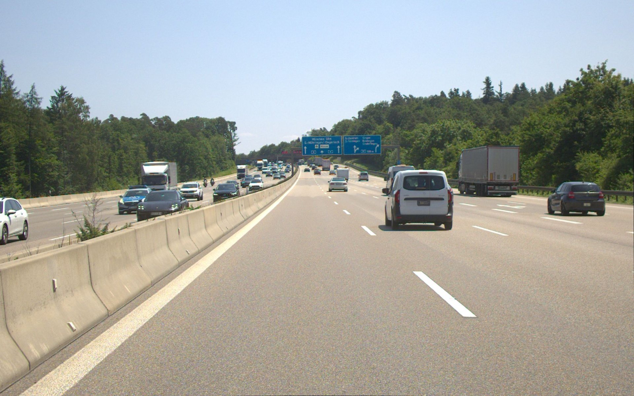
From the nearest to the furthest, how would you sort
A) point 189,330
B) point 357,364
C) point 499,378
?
point 499,378 < point 357,364 < point 189,330

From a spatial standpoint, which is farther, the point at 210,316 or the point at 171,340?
the point at 210,316

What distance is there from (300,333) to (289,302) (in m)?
2.78

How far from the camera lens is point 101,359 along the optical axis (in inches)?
374

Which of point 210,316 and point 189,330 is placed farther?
point 210,316

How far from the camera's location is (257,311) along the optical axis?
42.5 ft

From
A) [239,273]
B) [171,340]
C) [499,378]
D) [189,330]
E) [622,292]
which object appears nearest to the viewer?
[499,378]

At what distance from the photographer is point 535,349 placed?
10.3m

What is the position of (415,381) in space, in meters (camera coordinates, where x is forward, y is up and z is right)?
(8.58, -1.41, 0.76)

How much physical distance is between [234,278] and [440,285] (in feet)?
10.4

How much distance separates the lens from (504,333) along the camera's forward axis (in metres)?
11.3

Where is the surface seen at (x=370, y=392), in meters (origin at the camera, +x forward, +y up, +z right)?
(8.18, -1.42, 0.40)

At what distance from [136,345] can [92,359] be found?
0.89 m

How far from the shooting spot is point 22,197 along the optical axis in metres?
37.8

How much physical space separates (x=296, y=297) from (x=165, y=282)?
2585mm

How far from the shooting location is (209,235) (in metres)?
24.5

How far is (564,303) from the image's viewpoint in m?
13.9

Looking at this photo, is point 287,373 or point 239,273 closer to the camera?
point 287,373

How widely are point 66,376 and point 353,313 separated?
482cm

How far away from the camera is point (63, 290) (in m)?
10.4

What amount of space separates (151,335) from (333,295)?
13.7ft

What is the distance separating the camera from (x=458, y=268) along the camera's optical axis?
62.7ft

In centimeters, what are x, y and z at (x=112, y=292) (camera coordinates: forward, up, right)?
(1271, -110, -227)
